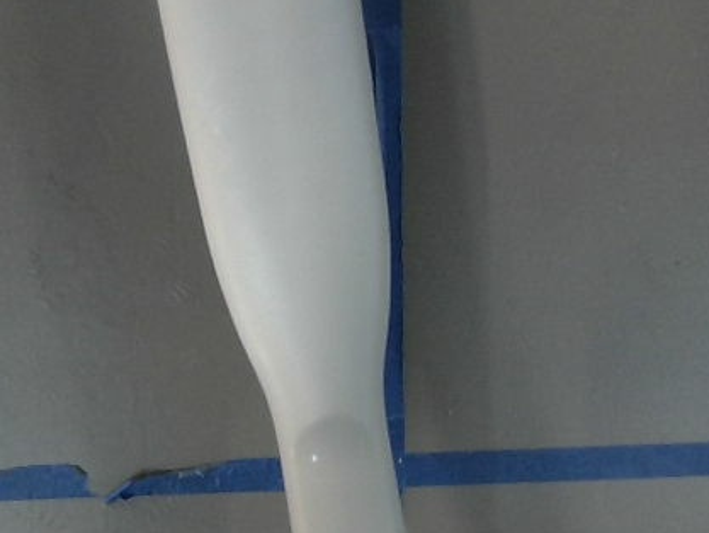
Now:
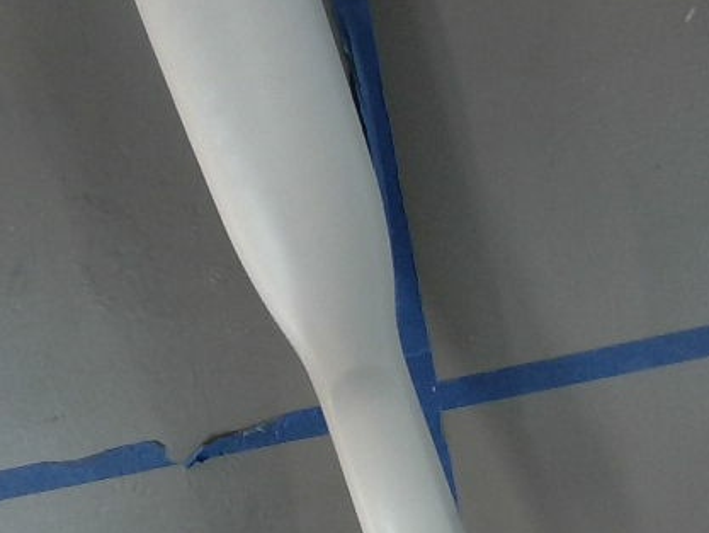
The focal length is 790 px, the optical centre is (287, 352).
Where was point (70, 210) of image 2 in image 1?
[31, 188]
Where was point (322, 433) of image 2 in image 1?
[268, 488]
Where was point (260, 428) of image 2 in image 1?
[200, 471]
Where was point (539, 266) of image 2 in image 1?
[536, 346]
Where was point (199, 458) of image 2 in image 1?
[123, 495]
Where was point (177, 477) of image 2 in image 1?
[94, 512]
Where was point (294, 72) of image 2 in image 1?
[318, 67]
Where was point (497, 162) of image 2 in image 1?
[510, 225]
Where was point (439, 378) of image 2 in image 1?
[408, 450]
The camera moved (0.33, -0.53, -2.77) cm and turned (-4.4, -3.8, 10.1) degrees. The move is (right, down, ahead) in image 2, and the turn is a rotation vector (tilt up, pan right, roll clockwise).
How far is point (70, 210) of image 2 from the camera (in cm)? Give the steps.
Same point in image 1: (31, 188)
Lens distortion: small
Without the rotation = (31, 188) rotated by (4.4, 3.8, -10.1) degrees = (54, 171)
Parallax in y = 171 − 210 = -39 px
Pixels from centre = 171 − 352 = -181 px
Depth = (focal length × move down − pixels from centre × move ahead) ÷ parallax = (790 × (-0.53) − (-181) × (-2.77)) ÷ (-39) = (-418.7 − 501.37) ÷ (-39) = -920.07 ÷ (-39) = 23.6 cm
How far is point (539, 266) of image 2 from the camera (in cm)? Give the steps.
Same point in image 1: (536, 346)
Lens distortion: small
Without the rotation = (536, 346) rotated by (4.4, 3.8, -10.1) degrees = (586, 235)
Parallax in x = 586 − 539 = 47 px
Pixels from centre = 586 − 287 = 299 px
Depth = (focal length × move right − pixels from centre × move ahead) ÷ parallax = (790 × 0.33 − 299 × (-2.77)) ÷ 47 = (260.7 − (-828.23)) ÷ 47 = 1088.93 ÷ 47 = 23.2 cm
